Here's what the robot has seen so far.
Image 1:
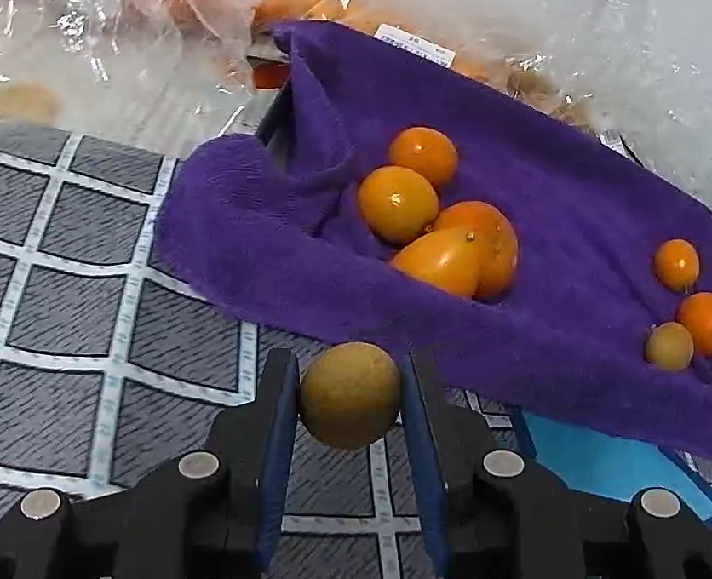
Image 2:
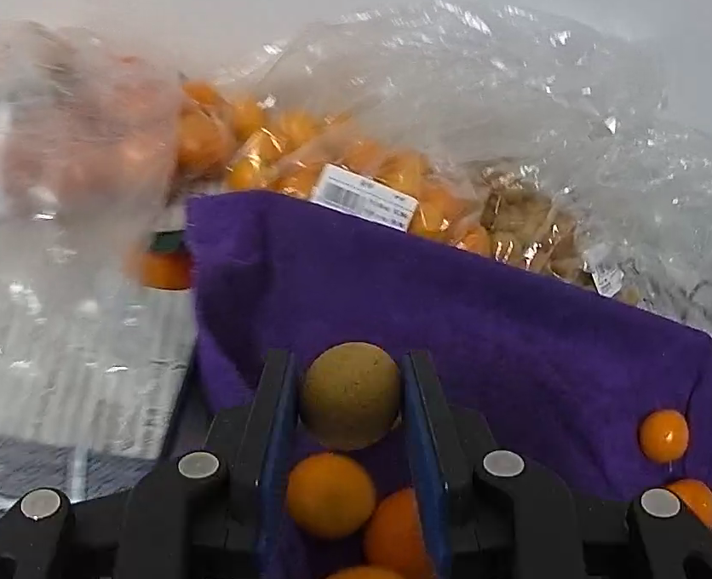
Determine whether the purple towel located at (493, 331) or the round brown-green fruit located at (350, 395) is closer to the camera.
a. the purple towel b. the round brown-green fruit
b.
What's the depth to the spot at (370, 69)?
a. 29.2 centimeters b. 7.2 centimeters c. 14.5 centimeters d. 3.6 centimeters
a.
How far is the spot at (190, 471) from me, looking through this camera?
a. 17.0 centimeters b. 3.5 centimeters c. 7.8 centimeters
c.
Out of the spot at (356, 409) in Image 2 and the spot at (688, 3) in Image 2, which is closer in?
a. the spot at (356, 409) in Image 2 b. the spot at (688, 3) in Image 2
a.
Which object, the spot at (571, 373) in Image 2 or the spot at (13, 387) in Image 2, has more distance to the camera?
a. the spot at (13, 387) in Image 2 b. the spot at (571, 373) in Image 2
b.
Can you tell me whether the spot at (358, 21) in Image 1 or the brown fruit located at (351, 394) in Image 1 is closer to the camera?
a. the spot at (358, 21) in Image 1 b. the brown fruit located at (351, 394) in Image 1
b.
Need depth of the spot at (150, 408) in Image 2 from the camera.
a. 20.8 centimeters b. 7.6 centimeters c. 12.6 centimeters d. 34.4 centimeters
a.
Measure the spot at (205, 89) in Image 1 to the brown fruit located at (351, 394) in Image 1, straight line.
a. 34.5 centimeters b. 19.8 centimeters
b.
